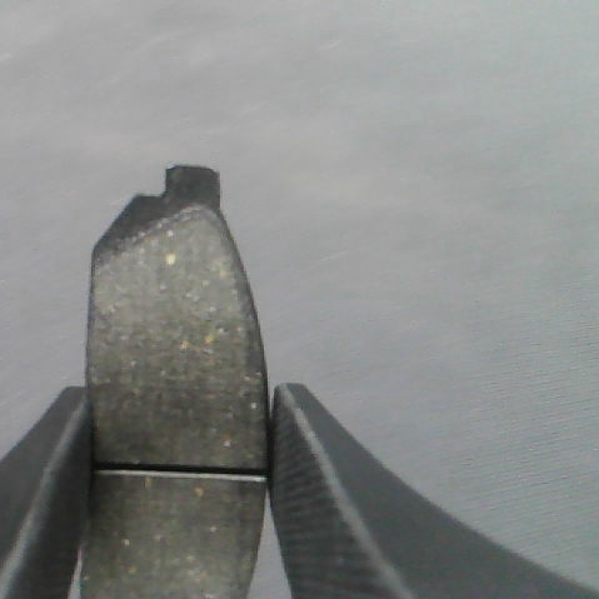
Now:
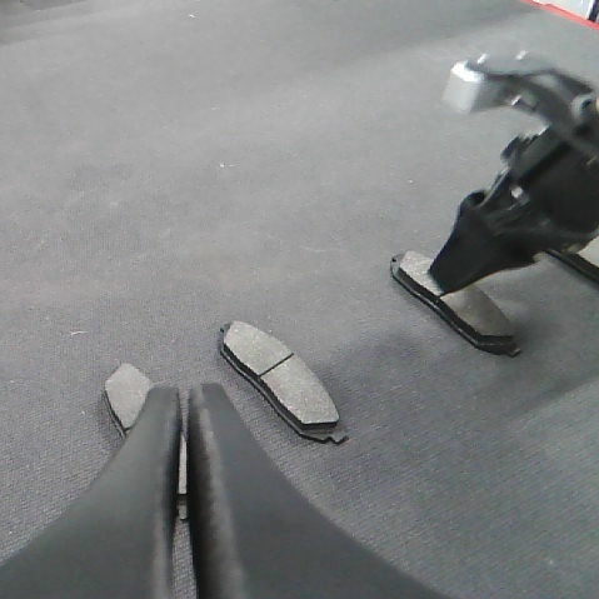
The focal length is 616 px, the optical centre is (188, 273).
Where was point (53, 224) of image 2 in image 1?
[127, 63]
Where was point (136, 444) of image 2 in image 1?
moved
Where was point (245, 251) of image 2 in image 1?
[336, 156]
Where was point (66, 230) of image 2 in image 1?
[141, 75]
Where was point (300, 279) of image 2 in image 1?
[389, 206]
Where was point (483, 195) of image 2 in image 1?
out of view
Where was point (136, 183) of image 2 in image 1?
[232, 39]
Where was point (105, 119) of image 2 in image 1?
out of view
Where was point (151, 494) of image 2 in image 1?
moved
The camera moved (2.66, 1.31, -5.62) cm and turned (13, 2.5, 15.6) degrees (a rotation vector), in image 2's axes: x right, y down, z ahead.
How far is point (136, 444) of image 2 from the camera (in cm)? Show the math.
Match in image 1: it moved, so can't triangulate
Estimated depth ≈ 10.0 cm
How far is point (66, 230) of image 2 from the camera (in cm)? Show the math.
Match in image 1: (141, 75)
Lens distortion: small
Corrected for the turn = (141, 75) rotated by (-13, -2.5, -15.6) degrees = (85, 241)
Disparity in x = 85 - 66 = 19 px
Pixels from centre = 85 - 188 = -103 px
Depth = (focal length * move right - pixels from centre * move ahead) / disparity = (616 * 2.66 - (-103) * (-5.62)) / 19 = (1638.56 - 578.86) / 19 = 1059.7 / 19 = 55.8 cm
